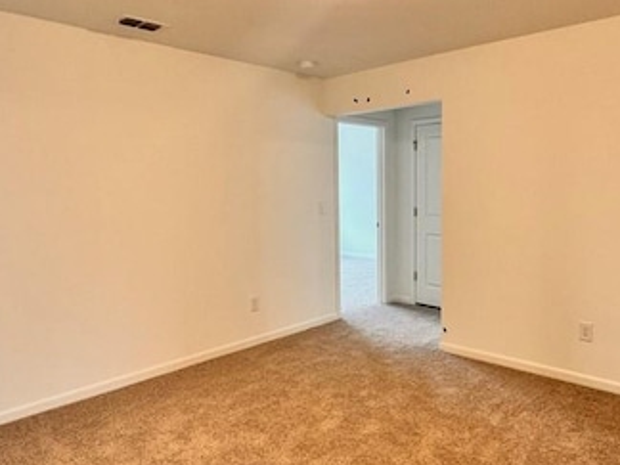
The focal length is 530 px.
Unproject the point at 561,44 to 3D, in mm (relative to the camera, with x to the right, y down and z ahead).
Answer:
(1610, -1196, 3245)

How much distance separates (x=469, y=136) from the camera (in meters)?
3.80

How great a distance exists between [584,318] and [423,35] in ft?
6.94

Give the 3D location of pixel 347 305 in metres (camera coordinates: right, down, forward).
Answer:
(0.43, 0.79, 5.76)

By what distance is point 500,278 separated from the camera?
371 cm

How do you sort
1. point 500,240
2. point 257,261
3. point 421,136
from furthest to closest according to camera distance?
1. point 421,136
2. point 257,261
3. point 500,240

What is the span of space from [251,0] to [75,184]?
158cm

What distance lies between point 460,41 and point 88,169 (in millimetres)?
2583

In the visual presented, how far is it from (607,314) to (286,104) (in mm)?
2943

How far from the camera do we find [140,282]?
3.73 metres

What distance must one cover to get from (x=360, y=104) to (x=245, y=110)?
0.98 metres

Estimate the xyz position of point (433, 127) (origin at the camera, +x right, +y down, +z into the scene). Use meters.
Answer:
(1.31, -1.10, 5.44)

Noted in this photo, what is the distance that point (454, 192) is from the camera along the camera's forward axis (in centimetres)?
394

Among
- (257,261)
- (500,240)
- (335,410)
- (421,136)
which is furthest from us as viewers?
(421,136)

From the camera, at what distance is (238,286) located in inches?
170

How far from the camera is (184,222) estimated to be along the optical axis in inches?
155

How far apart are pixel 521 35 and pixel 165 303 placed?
3057 millimetres

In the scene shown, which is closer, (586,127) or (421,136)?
(586,127)

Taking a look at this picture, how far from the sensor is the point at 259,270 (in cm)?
445

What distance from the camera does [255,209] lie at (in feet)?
14.4

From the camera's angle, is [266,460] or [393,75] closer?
[266,460]

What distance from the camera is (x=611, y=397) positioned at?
3.09m

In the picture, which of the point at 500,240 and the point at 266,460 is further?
the point at 500,240
